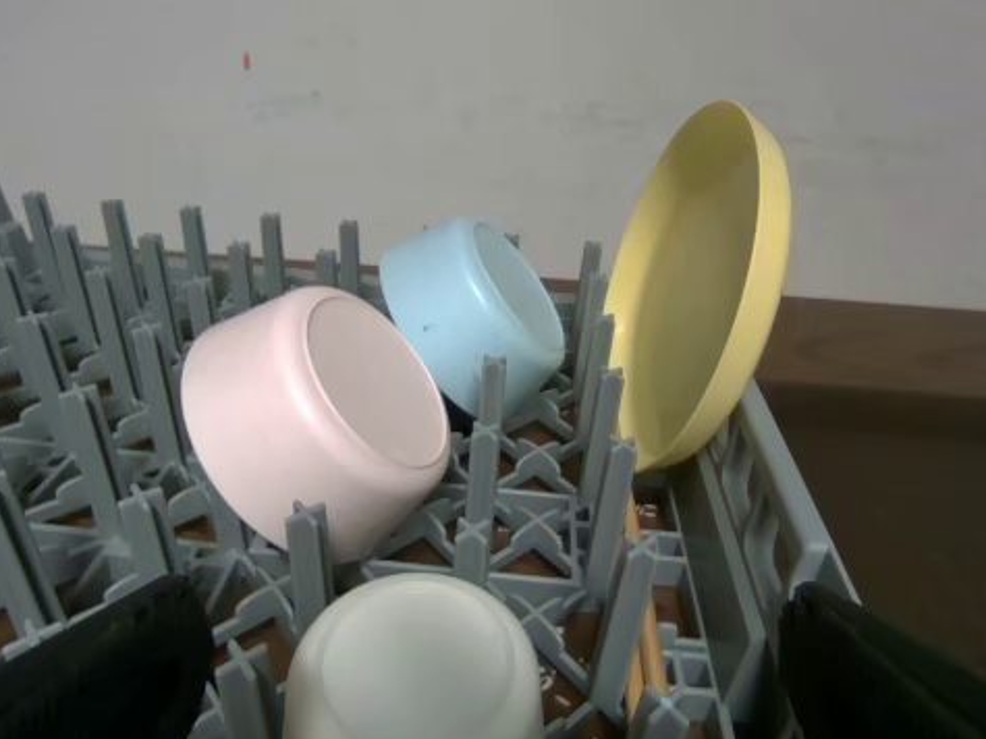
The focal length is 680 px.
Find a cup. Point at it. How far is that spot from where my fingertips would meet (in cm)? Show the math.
Where the fingertips would meet: pixel (489, 613), depth ≈ 9.5 cm
Cup: pixel (412, 663), depth ≈ 15.1 cm
Forward = object depth - fingertip depth = 15.1 - 9.5 = 5.6 cm
Right of the fingertips ≈ -1.8 cm
Down from the fingertips ≈ 3.1 cm
Distance = √(forward² + right² + down²) = √(5.6² + (-1.8)² + 3.1²) = 6.6 cm
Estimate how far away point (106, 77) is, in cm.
53.5
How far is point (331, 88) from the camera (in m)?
0.54
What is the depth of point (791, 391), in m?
0.45
